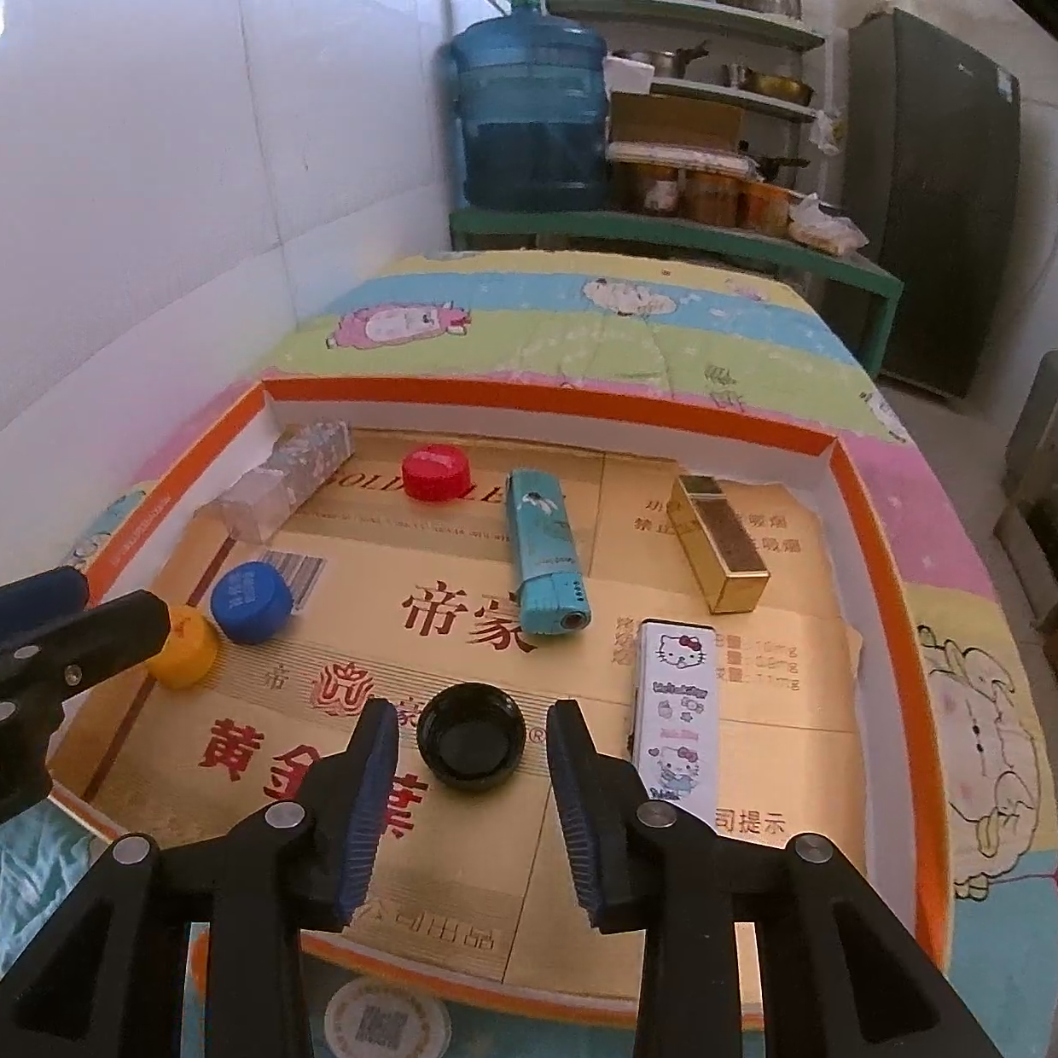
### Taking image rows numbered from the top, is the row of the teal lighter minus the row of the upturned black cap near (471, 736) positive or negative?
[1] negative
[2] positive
1

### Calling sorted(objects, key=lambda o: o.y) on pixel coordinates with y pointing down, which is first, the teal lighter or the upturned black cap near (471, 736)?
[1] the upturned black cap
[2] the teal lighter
2

